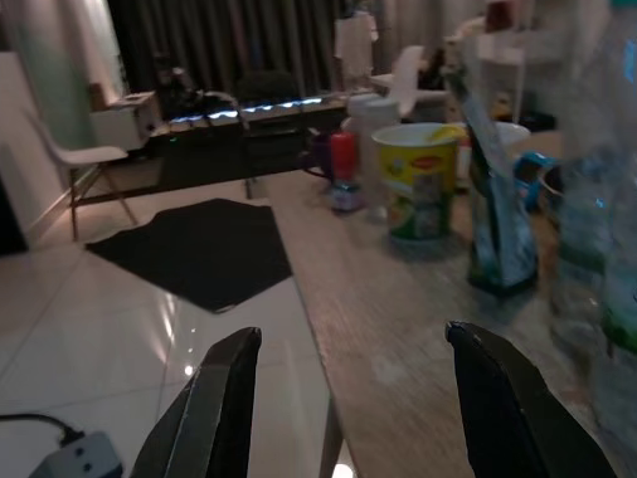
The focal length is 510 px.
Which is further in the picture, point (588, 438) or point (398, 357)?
point (398, 357)

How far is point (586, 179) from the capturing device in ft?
0.91

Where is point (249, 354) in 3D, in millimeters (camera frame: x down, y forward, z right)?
(23, 98, -13)

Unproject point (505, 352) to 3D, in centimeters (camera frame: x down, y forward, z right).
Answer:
(2.0, 8.9, 3.3)

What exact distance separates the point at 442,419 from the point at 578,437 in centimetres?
21.2

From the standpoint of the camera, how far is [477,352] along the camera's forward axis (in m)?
0.09

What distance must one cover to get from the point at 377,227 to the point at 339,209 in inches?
3.18

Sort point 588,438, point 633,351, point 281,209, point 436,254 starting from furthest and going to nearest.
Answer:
point 281,209, point 436,254, point 633,351, point 588,438

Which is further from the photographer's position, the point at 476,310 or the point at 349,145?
the point at 349,145

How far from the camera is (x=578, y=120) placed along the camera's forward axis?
275 mm

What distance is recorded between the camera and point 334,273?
1.472 ft

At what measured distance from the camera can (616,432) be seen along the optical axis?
0.806ft

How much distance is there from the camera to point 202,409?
78 millimetres

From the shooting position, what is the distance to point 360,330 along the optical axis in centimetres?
36.0

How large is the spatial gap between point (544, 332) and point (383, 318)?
0.11m

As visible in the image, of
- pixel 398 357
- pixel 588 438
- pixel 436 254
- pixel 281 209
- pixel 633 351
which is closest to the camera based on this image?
pixel 588 438

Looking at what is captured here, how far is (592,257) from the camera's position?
0.29 metres

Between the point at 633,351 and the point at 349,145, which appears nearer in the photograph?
the point at 633,351

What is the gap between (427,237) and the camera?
49.4 cm

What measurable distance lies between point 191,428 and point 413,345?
0.28 m

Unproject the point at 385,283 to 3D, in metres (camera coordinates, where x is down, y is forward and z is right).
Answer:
(0.038, 0.421, 0.057)

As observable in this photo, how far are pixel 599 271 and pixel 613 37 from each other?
125 mm

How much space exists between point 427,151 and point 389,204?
0.219ft
